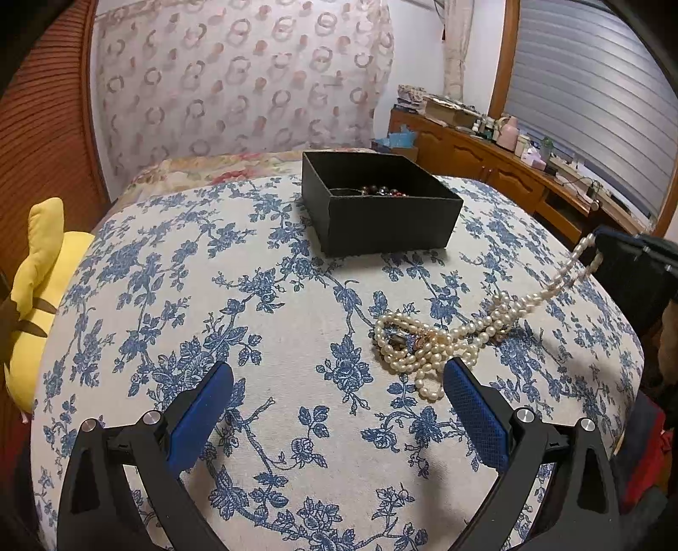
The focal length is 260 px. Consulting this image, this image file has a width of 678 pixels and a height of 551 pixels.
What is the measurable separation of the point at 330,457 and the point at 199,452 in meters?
0.07

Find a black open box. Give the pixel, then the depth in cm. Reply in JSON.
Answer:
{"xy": [377, 203], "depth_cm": 19.1}

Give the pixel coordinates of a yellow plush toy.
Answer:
(33, 275)

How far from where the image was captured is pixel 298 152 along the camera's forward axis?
127.4cm

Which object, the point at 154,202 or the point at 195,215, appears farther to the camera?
the point at 154,202

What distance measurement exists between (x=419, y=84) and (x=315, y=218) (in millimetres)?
2456

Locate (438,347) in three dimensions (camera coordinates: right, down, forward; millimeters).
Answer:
(63, 38, 154)

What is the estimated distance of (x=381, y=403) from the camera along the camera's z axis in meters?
0.14

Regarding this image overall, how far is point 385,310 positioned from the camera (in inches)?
7.29

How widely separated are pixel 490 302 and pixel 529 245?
0.18 metres

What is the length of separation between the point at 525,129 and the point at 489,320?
1.99 meters

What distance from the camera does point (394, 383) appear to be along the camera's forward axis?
0.14m

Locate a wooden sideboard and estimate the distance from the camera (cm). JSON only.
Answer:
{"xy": [509, 170], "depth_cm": 111.9}

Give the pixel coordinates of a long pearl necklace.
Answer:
(428, 343)

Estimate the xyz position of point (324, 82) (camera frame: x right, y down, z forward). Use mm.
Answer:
(-111, -1596, 1549)

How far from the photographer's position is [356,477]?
0.341 ft

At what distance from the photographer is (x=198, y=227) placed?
0.24 m

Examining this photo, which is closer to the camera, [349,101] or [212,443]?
[212,443]

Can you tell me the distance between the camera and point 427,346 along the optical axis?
15.5cm

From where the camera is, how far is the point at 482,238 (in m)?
0.28

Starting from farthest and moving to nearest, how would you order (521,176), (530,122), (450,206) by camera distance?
1. (530,122)
2. (521,176)
3. (450,206)
